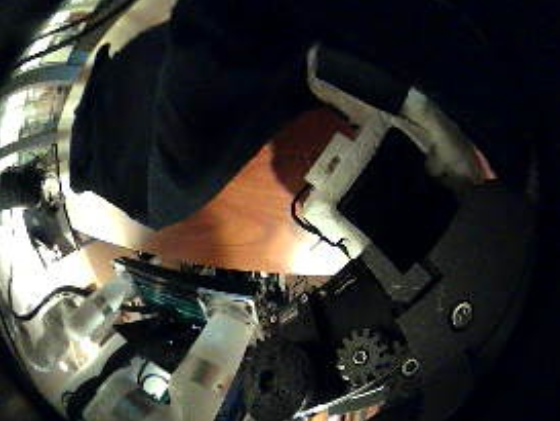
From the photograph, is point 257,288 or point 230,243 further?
point 257,288

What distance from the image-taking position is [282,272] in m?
0.166

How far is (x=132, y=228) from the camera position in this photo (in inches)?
7.73

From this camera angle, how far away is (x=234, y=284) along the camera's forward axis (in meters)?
0.295

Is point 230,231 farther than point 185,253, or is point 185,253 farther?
point 185,253

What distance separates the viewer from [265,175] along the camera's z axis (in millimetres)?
134

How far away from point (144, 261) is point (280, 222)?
522 mm

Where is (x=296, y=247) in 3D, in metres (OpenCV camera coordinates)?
(0.017, 0.036, 0.152)

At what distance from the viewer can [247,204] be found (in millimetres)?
146

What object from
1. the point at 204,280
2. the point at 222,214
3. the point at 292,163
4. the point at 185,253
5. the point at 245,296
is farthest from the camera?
the point at 204,280

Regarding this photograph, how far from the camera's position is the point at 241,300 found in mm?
265

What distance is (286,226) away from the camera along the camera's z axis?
0.147 meters

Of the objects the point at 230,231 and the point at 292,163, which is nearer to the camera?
the point at 292,163

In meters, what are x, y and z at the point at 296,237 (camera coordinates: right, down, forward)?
(0.016, 0.025, 0.149)

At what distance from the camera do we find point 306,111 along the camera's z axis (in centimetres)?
11.2

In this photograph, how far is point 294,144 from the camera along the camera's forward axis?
12.3cm

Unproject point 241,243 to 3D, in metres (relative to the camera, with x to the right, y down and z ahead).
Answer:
(-0.041, 0.036, 0.162)

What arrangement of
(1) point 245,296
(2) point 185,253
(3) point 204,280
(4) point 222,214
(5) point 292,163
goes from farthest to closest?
1. (3) point 204,280
2. (1) point 245,296
3. (2) point 185,253
4. (4) point 222,214
5. (5) point 292,163

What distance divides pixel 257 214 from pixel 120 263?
0.599m

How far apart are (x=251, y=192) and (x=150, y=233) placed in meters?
0.185

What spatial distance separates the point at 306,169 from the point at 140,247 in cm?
30.2

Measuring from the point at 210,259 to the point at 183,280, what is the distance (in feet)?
0.704

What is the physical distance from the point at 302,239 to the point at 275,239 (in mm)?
26
